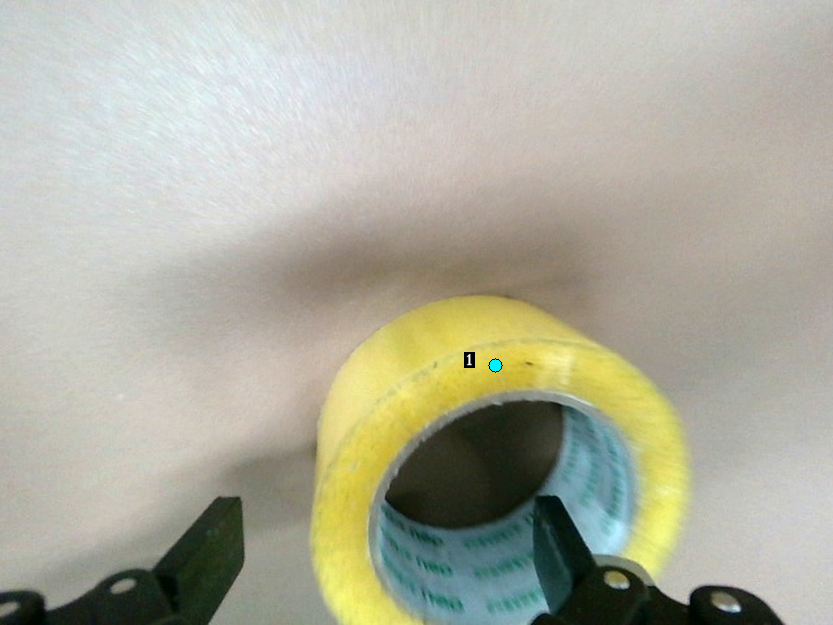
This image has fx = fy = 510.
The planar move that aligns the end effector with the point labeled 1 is 1.1 inches to the right and 2.1 inches up.
